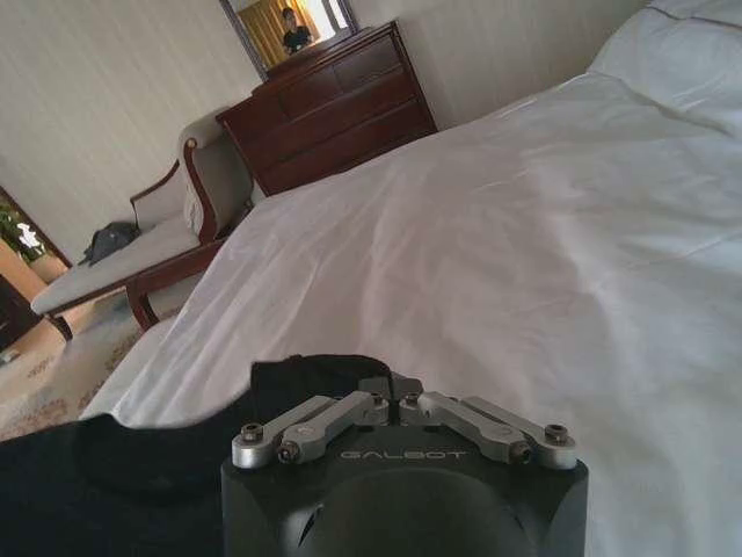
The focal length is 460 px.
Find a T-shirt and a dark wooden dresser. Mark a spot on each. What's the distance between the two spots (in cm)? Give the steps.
T-shirt: pixel (295, 41), depth ~ 276.2 cm
Dark wooden dresser: pixel (349, 105), depth ~ 252.1 cm
Gap across the image ~ 59.7 cm
Depth gap = 276.2 - 252.1 = 24.1 cm
Total distance = sqrt(gap across the image**2 + depth gap**2) = sqrt(59.7**2 + 24.1**2) = 64.4 cm
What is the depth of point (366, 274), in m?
0.693
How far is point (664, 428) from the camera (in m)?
0.313
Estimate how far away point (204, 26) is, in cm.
277.2
